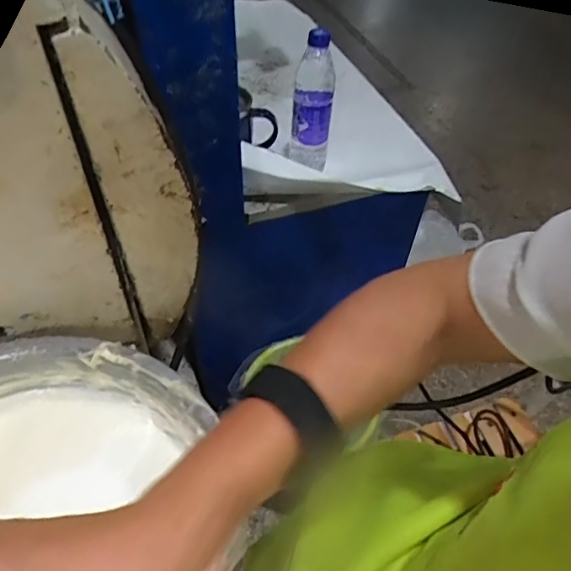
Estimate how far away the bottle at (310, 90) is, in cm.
77.8
